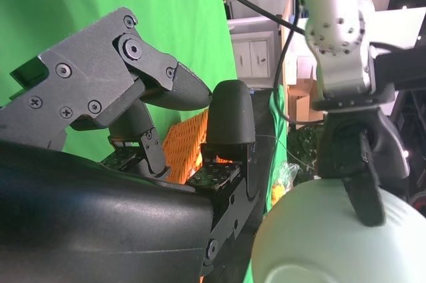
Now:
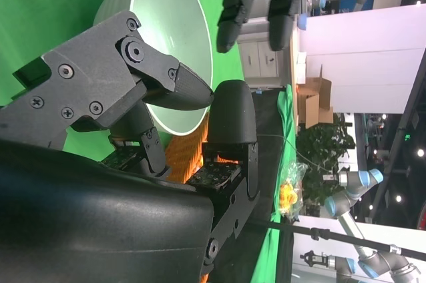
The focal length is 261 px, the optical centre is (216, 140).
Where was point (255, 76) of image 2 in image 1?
[247, 76]
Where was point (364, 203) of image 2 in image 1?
hidden
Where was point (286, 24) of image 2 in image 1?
moved
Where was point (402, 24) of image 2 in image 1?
[390, 28]
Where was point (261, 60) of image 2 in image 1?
[253, 61]
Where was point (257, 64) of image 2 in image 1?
[249, 64]
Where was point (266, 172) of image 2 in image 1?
[258, 173]
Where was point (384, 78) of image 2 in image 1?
hidden
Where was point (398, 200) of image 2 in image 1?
hidden
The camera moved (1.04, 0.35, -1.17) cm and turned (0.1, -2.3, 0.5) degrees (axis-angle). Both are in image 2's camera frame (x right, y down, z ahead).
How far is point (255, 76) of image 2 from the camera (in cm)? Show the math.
In image 1: (247, 76)
Lens distortion: small
Without the rotation = (247, 76) rotated by (-0.1, 2.3, -0.5) degrees = (257, 76)
Parallax in x = 257 − 255 = 2 px, too small to triangulate
Depth by eye ≈ 253.6 cm
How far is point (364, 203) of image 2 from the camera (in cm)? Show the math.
In image 1: hidden, so can't triangulate
Depth by eye ≈ 559.6 cm
